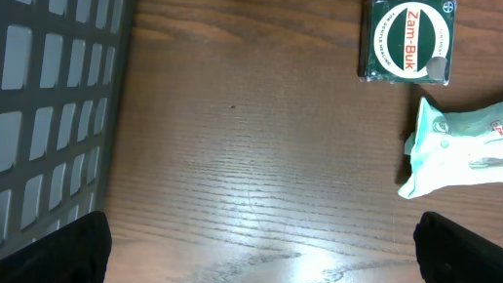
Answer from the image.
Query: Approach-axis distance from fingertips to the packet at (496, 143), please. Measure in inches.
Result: 4.9 inches
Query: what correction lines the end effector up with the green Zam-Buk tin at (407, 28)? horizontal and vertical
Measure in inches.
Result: right 4.3 inches / up 1.2 inches
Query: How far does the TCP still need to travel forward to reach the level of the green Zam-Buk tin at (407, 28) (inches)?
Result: 6.6 inches
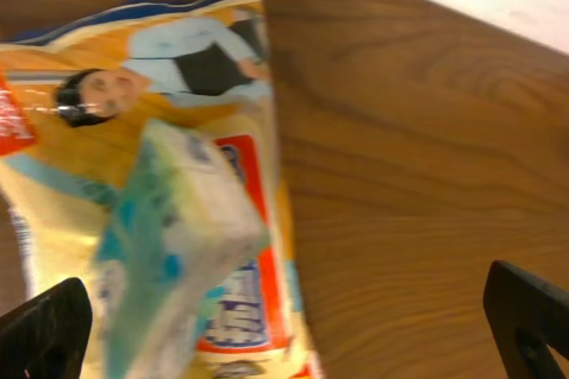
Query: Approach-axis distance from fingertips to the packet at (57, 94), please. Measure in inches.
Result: 1.6 inches
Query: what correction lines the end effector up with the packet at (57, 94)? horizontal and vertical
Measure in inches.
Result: left 2.6 inches / up 1.7 inches
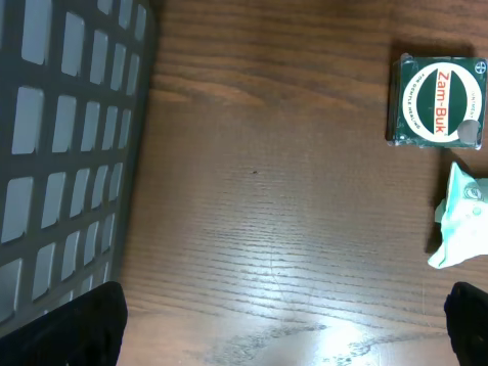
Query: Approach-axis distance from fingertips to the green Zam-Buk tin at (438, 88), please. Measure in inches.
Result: 6.6 inches
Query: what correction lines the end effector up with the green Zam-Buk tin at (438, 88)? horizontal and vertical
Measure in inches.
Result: right 4.3 inches / up 1.2 inches
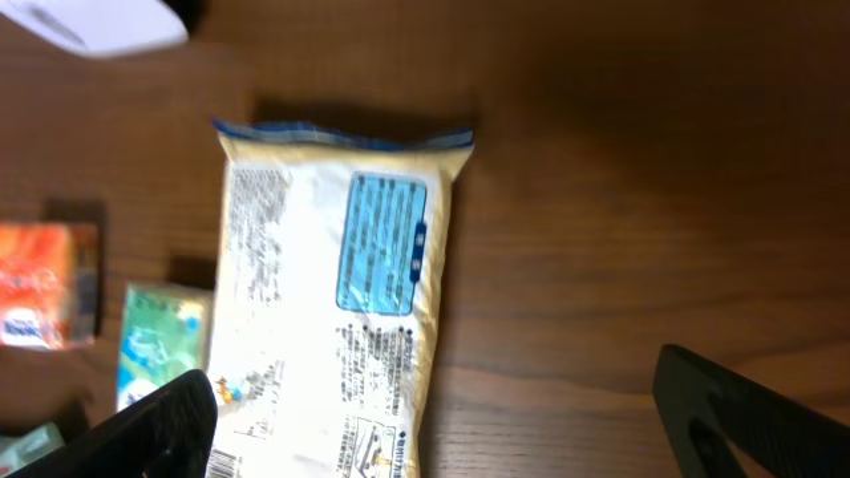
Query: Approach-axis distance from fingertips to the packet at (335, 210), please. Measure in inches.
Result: 4.3 inches
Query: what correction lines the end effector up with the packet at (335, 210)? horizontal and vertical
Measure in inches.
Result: left 1.5 inches / up 0.0 inches
